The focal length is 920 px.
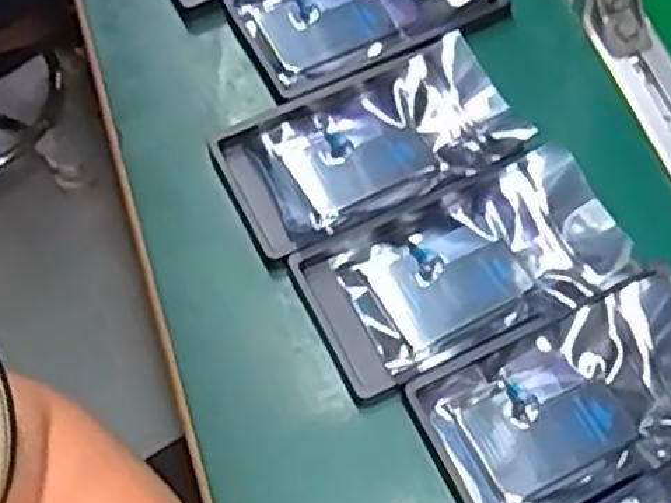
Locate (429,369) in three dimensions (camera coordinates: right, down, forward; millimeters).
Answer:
(49, 60, 468)

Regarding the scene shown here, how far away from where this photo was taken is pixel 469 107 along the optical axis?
0.54 metres

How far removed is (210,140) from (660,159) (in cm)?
26.7

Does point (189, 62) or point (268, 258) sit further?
point (189, 62)

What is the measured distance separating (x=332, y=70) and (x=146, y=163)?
124mm

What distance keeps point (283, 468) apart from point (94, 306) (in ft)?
3.39

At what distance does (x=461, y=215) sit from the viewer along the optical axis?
51.3 cm

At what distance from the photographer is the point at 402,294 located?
0.49 m

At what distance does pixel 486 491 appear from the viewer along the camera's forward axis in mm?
439

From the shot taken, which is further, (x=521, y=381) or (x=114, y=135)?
(x=114, y=135)

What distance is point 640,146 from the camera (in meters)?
0.55

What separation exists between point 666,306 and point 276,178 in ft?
0.75

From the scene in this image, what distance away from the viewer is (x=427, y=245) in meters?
0.51

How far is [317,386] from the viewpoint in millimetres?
470

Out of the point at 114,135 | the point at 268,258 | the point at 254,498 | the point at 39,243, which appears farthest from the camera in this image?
the point at 39,243

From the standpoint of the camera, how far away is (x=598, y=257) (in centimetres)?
48.1

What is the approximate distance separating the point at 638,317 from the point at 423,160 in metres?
0.15

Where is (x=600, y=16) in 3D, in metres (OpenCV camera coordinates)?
(0.167, -0.148, 0.567)

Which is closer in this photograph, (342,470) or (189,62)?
(342,470)

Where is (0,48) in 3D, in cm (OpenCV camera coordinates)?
(-44.1, -27.1, 128.3)

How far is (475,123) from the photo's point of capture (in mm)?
536

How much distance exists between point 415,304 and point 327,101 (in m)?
0.14

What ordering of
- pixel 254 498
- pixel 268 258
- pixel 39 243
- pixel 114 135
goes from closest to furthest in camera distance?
pixel 254 498 < pixel 268 258 < pixel 114 135 < pixel 39 243
